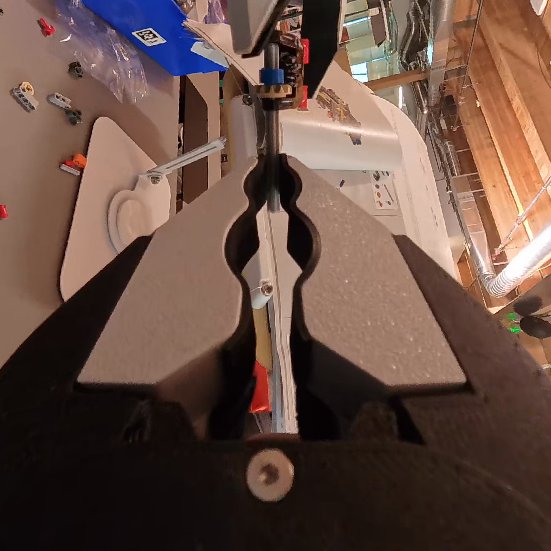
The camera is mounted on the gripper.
Input: Tell me how far it is between point (150, 348) and the blue bush at (271, 76). Use a full sentence.
Output: From point (150, 348) to the blue bush at (271, 76) it is 0.09 m.
Input: Now determine: the dark grey axle at (272, 133) or point (198, 336), which is farther from the camera? Use a full sentence.
Output: Comparing the dark grey axle at (272, 133) with point (198, 336), the object at greater depth is the dark grey axle at (272, 133).
Input: Please identify which of point (281, 174) and point (386, 6) is nearest the camera. Use a full sentence.
Output: Of point (281, 174) and point (386, 6), the lower depth value goes to point (281, 174).
Input: If I'm looking through this camera, how far away is the blue bush at (271, 76)? Tell me briefly.
Output: The depth of the blue bush at (271, 76) is 0.12 m.
Input: how far the dark grey axle at (272, 133) from point (198, 336)
Use a full sentence.
Output: The distance from the dark grey axle at (272, 133) to point (198, 336) is 0.08 m.
Input: What distance separates point (386, 6) from point (520, 448)? Use a full sentence.
Output: A string stretched from point (386, 6) to point (520, 448) would measure 2.69 m.
Input: Of point (97, 525) and point (268, 429), which sits deeper in the scene? Use a full sentence.
Output: Between point (97, 525) and point (268, 429), the one lying at greater depth is point (268, 429).
Input: Please report the distance between the lens and point (150, 348). Use a full sentence.
Output: From the viewpoint of this photo, point (150, 348) is 0.07 m away.
